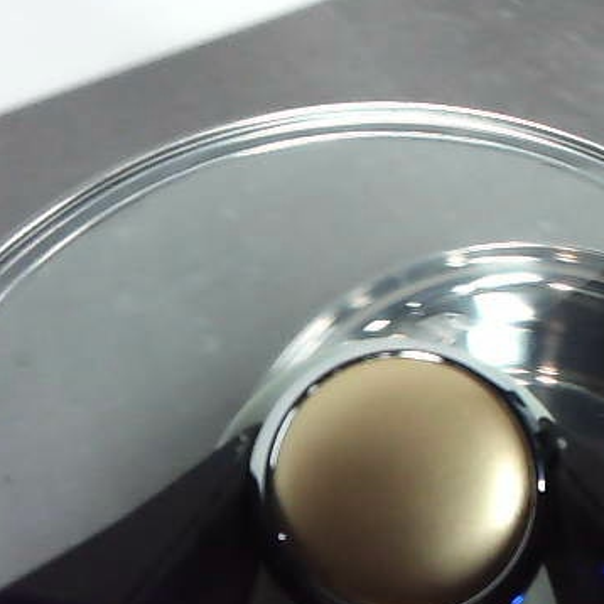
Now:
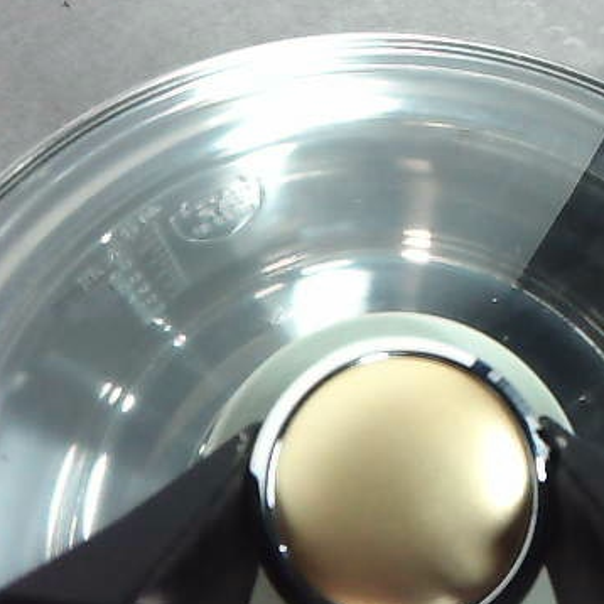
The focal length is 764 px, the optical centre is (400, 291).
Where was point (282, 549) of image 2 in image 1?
moved
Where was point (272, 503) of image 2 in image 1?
moved
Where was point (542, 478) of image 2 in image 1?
moved
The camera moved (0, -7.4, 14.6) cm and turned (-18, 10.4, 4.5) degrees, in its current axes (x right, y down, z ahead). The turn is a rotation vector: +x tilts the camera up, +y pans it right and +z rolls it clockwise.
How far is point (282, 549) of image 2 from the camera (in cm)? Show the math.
In image 1: it moved, so can't triangulate
Depth by eye ≈ 10.4 cm
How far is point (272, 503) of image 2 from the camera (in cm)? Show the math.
In image 1: it moved, so can't triangulate
Depth by eye ≈ 10.6 cm
